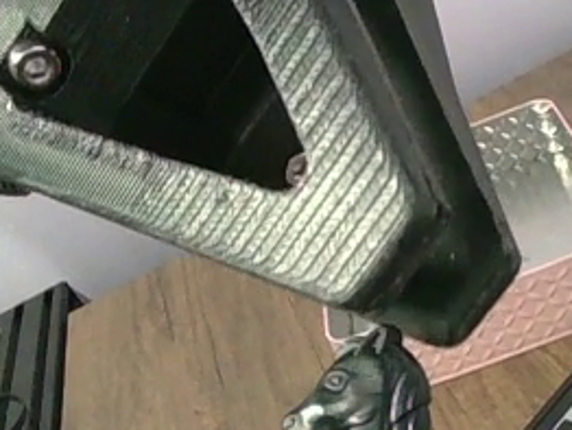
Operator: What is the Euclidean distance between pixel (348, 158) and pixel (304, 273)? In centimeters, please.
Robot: Around 1.3 centimeters.
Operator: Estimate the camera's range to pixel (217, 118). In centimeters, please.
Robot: The camera is 14.4 centimeters from pixel (217, 118).
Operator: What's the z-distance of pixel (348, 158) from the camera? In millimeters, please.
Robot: I'd say 91 millimeters.
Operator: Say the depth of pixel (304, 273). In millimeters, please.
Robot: The camera is 92 millimeters from pixel (304, 273).
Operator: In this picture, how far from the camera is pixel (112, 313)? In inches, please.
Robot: It's about 27.5 inches away.
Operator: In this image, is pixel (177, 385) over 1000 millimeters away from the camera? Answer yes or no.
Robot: no
